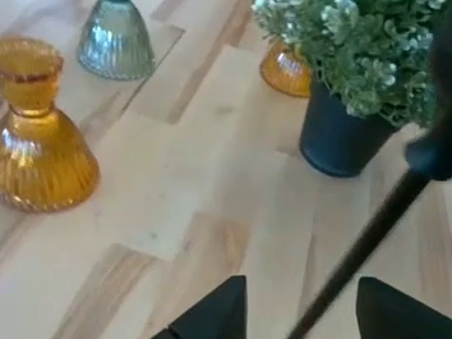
In which direction, right or left, would the plant at (x=358, y=30) travel across the frame if it were taken away from the middle?
Answer: right
Moving sideways at a steady speed, the plant at (x=358, y=30) would exit the picture quickest by heading which way, left or right?
Answer: right
